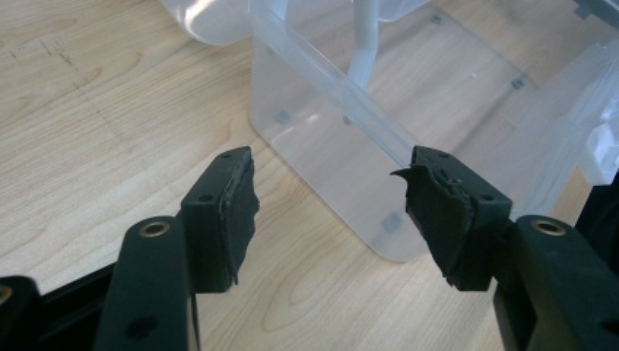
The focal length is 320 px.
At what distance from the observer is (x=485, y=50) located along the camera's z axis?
37.4 centimetres

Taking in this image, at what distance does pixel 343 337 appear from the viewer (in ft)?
0.635

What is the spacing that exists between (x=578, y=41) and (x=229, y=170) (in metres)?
0.559

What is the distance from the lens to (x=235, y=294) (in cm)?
19.1

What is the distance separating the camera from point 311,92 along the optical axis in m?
0.176

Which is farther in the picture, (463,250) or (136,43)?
(136,43)

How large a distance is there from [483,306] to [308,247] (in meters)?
0.131

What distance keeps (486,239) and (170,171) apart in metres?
0.199

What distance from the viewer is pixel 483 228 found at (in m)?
0.077

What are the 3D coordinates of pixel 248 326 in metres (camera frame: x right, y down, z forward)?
(-0.036, 0.088, 0.185)

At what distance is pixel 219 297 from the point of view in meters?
0.189

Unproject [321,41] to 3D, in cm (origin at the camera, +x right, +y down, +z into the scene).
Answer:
(1.2, -13.3, 31.4)

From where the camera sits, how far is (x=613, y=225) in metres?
0.298

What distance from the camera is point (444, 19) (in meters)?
0.386

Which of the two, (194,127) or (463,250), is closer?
(463,250)

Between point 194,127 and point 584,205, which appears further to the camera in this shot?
point 584,205

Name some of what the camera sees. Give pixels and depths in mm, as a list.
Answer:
- box (329, 160): 199 mm

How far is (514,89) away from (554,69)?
0.092 metres
